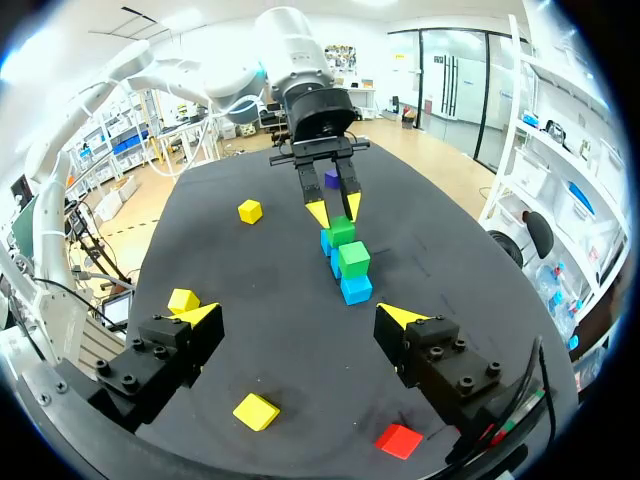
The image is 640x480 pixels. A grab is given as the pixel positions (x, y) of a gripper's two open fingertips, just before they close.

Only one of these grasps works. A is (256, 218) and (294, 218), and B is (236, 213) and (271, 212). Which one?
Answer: B

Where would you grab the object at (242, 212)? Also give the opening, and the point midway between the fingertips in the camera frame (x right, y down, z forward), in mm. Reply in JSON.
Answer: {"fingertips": [[236, 213], [267, 218]], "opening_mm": 71, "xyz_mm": [-104, -33, 388]}

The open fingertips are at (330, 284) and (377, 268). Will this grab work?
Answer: Yes

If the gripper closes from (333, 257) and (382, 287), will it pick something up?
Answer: Yes

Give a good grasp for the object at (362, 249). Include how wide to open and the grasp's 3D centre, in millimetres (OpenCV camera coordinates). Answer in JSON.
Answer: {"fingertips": [[333, 280], [373, 270]], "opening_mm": 53, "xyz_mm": [58, 51, 248]}

